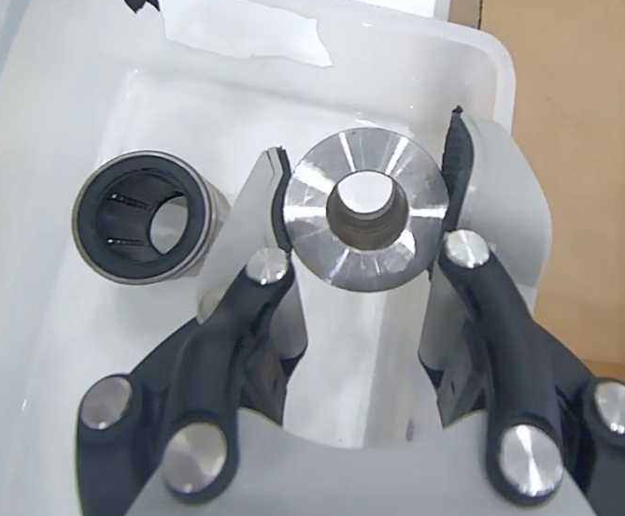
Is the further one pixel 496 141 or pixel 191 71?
pixel 191 71

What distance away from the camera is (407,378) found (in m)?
0.220

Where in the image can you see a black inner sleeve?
(140,230)

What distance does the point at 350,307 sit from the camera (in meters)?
0.256

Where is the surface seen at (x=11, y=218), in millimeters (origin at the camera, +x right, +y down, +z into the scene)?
(-133, -18, 217)

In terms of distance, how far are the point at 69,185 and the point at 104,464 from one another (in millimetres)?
207

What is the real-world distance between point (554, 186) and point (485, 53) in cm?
13.1

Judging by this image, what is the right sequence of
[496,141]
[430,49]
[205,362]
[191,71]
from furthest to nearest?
[191,71]
[430,49]
[496,141]
[205,362]

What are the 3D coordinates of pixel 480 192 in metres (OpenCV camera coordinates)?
(0.037, -0.014, 0.096)

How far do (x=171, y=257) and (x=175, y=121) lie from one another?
0.103 metres

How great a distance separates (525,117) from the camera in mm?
255

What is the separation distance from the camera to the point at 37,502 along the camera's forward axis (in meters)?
0.255

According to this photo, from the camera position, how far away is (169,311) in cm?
25.5

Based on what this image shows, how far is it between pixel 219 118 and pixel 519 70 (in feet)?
0.621

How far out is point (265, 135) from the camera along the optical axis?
255mm

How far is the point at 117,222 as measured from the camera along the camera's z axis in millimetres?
207

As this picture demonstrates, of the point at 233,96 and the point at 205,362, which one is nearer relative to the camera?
the point at 205,362

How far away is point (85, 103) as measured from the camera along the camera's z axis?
0.246m
